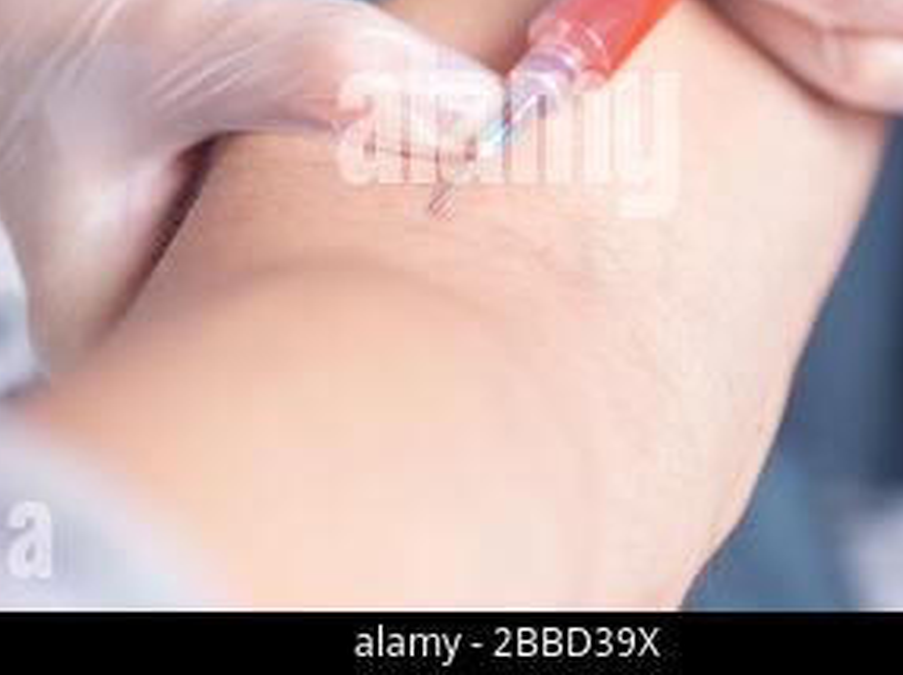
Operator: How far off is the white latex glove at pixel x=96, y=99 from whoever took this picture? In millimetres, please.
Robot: around 402 millimetres
